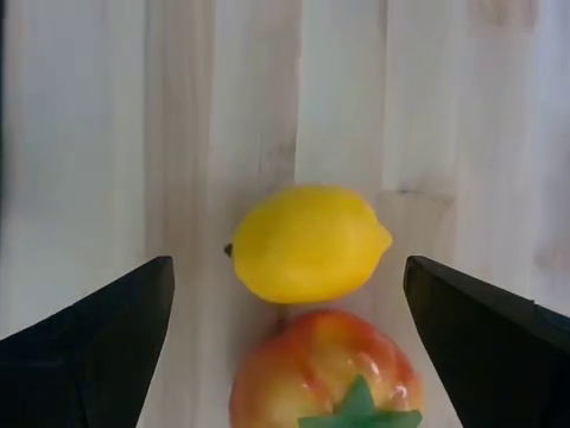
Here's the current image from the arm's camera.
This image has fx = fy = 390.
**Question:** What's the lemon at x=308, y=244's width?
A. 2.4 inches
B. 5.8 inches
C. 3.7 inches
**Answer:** A

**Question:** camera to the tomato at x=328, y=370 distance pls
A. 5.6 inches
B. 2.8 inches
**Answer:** A

